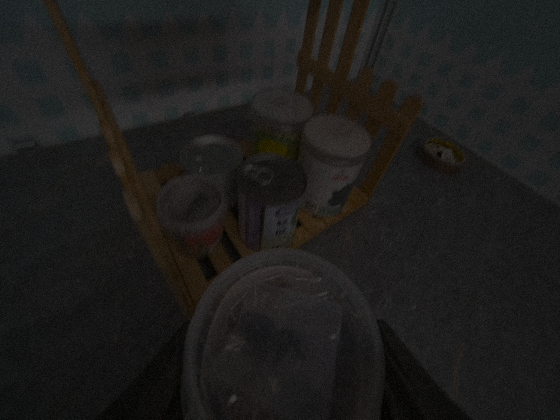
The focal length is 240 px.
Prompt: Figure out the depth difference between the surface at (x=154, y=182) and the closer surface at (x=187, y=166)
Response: Approximately 6.1cm

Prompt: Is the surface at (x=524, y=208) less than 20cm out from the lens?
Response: No

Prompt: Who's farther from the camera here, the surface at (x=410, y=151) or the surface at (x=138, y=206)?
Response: The surface at (x=410, y=151)

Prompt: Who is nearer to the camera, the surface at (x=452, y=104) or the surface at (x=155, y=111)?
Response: The surface at (x=155, y=111)

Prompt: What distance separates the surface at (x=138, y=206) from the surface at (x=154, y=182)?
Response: Approximately 23.0cm

